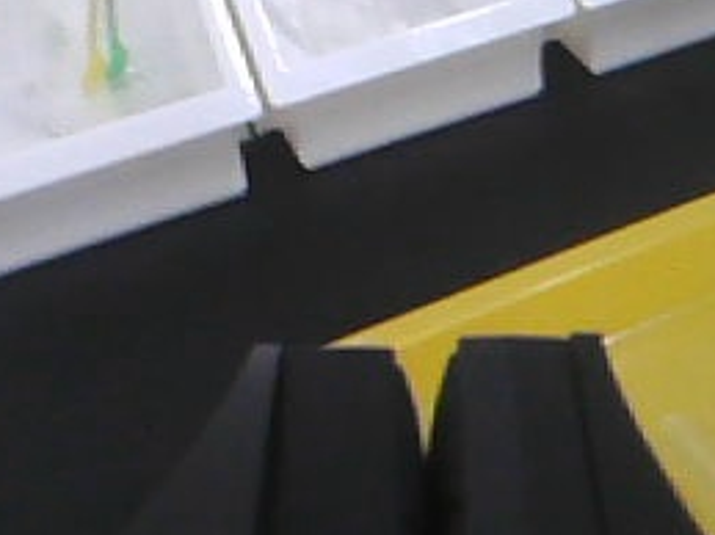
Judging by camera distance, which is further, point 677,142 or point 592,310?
point 677,142

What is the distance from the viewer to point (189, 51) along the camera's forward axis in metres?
0.638

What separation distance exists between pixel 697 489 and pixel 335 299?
17.7cm

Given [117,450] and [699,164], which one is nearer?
[117,450]

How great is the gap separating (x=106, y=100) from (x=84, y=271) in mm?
129

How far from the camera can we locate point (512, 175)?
0.630 meters

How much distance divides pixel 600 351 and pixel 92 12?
0.599m

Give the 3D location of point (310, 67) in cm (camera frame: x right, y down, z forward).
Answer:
(-2.1, -8.9, 60.5)

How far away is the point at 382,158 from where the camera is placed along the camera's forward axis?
65.6 cm

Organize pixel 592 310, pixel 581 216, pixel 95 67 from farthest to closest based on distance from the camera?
pixel 95 67 → pixel 581 216 → pixel 592 310

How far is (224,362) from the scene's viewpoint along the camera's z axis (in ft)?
1.837

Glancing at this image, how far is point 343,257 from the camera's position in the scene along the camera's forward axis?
1.972 feet

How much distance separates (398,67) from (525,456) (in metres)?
0.518

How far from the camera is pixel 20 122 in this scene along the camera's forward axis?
0.722m

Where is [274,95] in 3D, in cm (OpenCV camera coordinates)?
(-3.7, -7.6, 60.0)

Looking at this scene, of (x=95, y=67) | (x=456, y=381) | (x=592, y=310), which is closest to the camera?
(x=456, y=381)

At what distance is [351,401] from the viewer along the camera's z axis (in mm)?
113

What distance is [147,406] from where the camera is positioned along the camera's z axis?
0.549 meters

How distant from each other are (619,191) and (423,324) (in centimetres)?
14.3

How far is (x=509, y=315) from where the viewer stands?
51.6cm

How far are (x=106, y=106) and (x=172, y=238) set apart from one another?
4.68 inches

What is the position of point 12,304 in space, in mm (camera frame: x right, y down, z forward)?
(-151, 16, 613)

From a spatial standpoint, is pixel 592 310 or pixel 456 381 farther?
pixel 592 310
